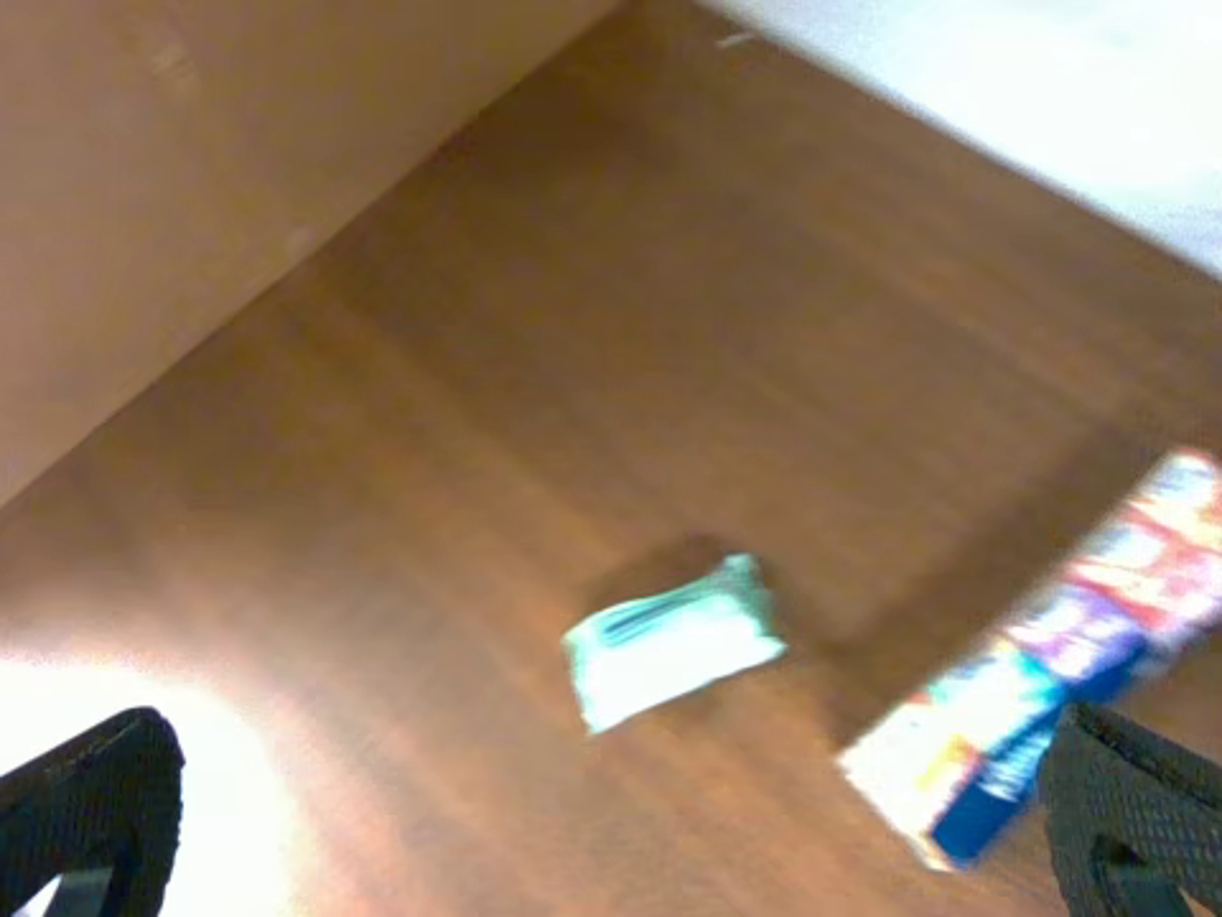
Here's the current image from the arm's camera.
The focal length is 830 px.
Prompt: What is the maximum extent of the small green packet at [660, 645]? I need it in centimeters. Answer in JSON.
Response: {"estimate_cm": 12.0}

